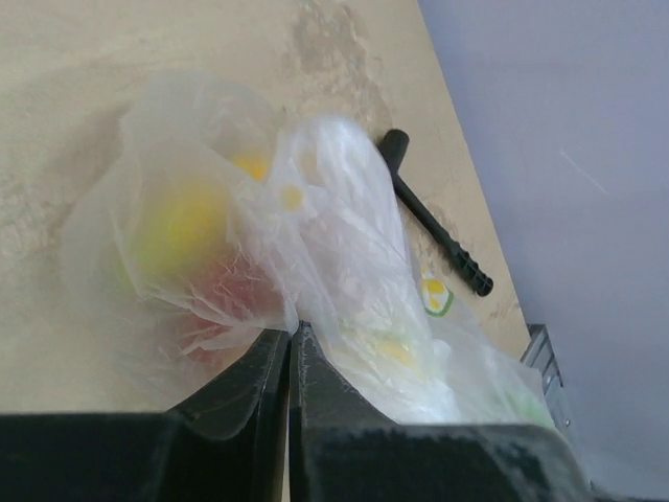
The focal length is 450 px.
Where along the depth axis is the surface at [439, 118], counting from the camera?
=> 45.1 cm.
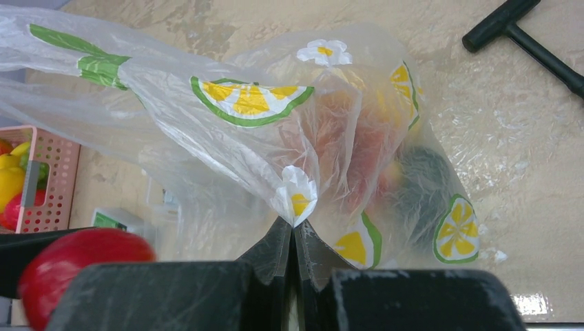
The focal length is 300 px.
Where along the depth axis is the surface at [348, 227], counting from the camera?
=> 17.1 cm.
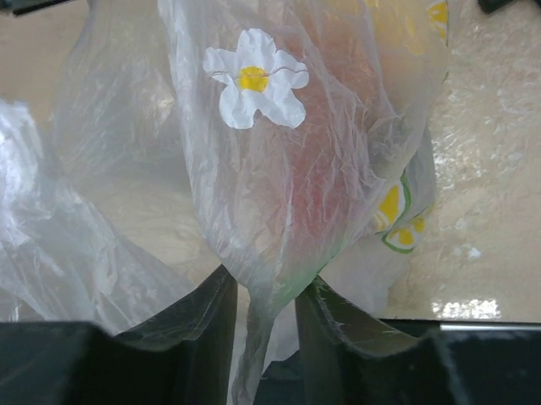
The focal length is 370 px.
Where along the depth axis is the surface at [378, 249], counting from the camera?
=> 34.6 cm.
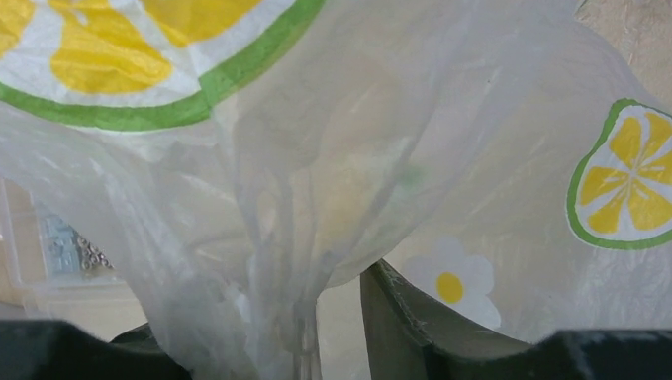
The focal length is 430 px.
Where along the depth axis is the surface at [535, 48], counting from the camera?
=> 25.8 cm.
